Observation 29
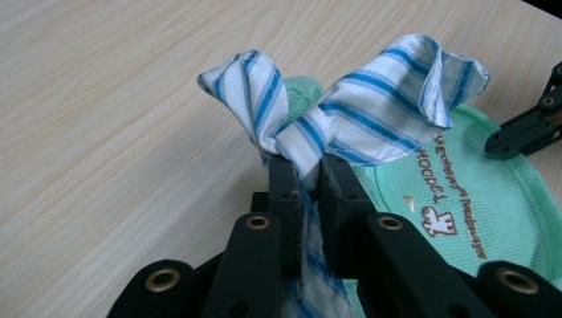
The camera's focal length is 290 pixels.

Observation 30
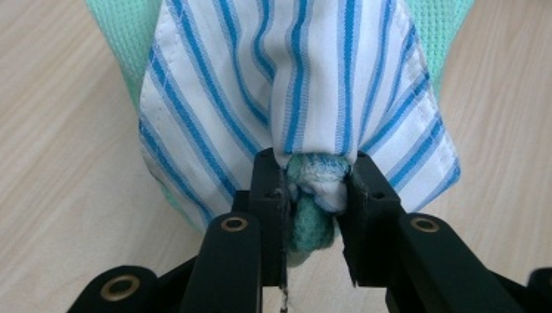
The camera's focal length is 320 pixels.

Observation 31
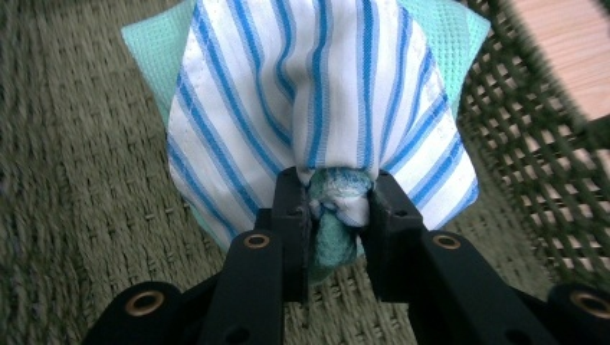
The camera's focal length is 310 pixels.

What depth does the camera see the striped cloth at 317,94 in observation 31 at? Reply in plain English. 8.7 cm or so.
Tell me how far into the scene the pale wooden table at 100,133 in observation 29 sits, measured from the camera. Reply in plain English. About 20.4 cm from the camera.
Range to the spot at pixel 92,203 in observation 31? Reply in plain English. Roughly 17.6 cm from the viewpoint.
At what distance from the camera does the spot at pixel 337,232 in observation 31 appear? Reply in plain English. Around 9.1 cm.
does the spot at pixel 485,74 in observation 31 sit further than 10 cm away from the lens Yes.
